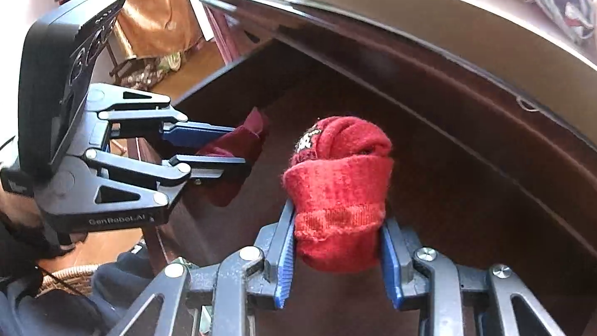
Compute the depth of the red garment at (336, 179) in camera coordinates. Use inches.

3.5

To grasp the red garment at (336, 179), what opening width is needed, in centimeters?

3.8

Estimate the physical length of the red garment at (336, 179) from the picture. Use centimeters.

6.1

